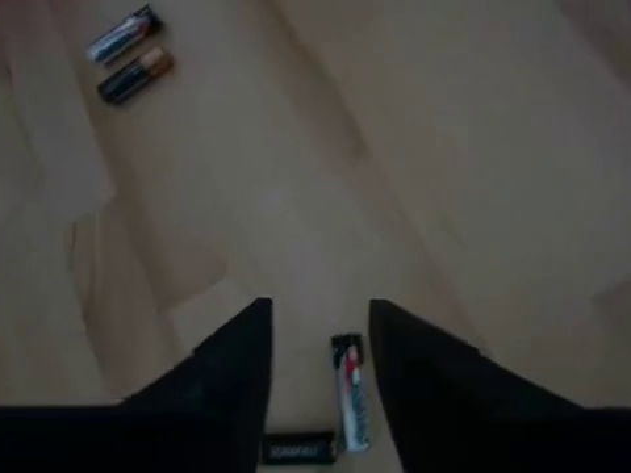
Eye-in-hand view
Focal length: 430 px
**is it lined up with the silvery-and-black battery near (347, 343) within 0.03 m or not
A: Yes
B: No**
B

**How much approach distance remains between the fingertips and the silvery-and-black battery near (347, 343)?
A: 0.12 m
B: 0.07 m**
B

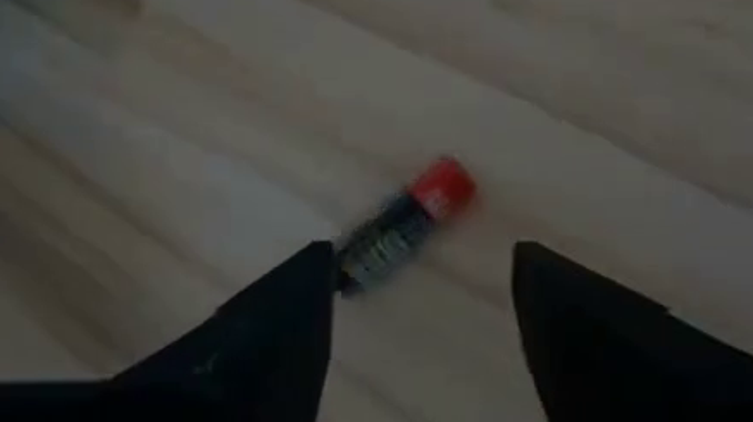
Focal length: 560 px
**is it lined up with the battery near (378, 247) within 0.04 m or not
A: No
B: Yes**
B

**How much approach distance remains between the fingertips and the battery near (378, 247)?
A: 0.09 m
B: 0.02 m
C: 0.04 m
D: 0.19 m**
C

